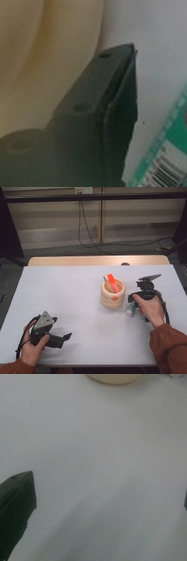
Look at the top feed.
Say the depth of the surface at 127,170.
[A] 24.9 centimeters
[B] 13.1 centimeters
B
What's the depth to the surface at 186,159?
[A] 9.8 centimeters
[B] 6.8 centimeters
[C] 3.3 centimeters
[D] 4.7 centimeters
A
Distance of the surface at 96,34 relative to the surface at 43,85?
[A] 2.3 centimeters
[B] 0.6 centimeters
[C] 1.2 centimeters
A
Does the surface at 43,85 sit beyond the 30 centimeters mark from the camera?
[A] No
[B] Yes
A
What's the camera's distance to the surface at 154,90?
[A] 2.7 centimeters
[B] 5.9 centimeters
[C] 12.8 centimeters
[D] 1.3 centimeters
C
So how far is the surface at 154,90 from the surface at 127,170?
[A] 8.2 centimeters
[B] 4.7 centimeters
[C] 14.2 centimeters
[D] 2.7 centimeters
D
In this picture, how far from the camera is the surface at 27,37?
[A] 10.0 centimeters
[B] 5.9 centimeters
A
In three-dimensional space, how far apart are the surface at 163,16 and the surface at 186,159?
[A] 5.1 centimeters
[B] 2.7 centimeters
A
